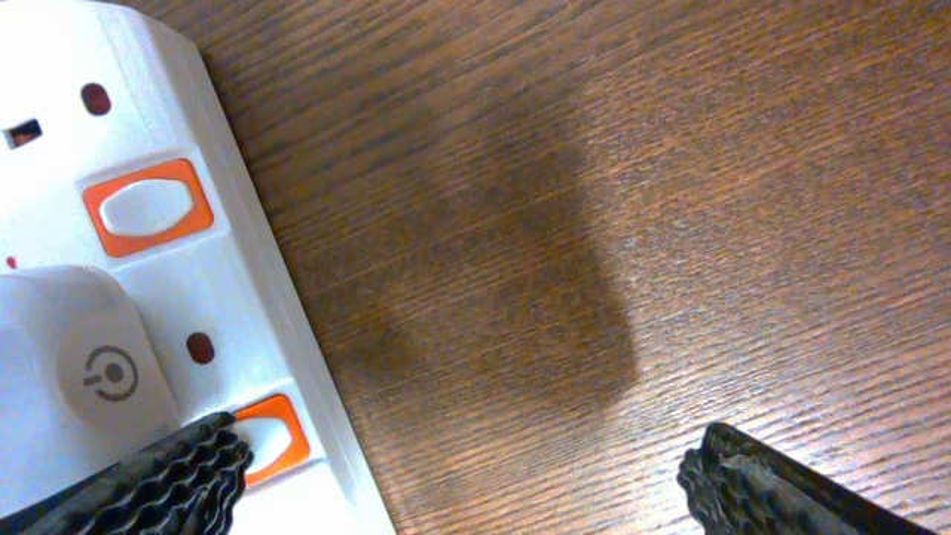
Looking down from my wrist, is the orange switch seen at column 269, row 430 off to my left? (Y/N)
Y
